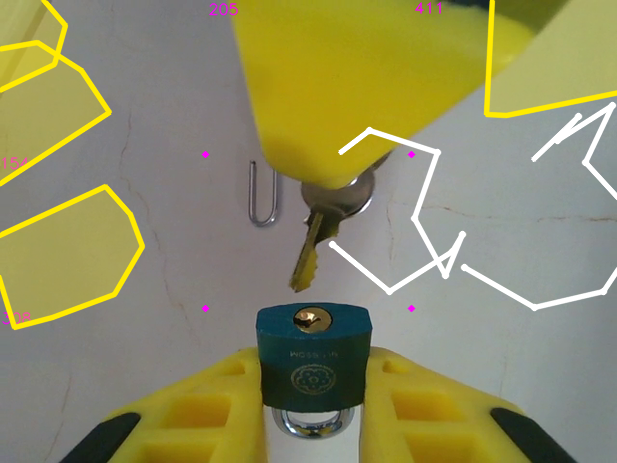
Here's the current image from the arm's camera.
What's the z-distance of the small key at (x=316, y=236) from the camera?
8.1 cm
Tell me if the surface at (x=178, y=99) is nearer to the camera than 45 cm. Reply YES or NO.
YES
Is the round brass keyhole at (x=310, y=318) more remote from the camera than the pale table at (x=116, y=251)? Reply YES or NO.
NO
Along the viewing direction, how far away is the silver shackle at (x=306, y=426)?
9.0 cm
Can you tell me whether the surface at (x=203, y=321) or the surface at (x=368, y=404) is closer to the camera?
The surface at (x=368, y=404)
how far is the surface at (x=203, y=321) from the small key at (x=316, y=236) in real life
20.1 cm
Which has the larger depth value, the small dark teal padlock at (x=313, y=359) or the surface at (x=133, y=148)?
The surface at (x=133, y=148)
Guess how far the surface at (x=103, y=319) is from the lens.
28.8 cm
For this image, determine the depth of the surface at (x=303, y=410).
8.3 cm
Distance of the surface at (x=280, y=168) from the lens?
6.8 cm
